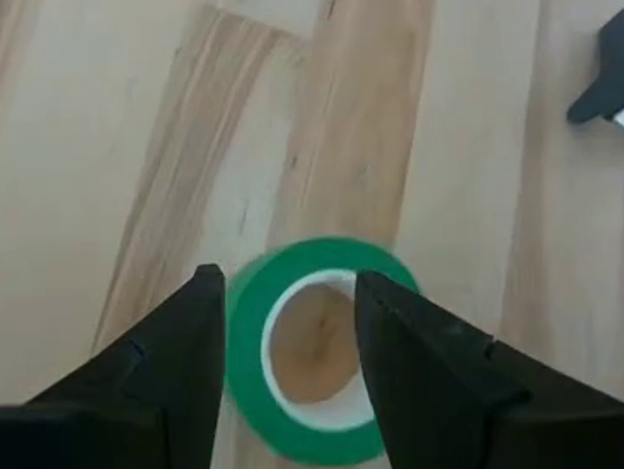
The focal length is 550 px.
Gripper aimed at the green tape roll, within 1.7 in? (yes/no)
no
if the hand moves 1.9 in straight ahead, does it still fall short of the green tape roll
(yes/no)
no
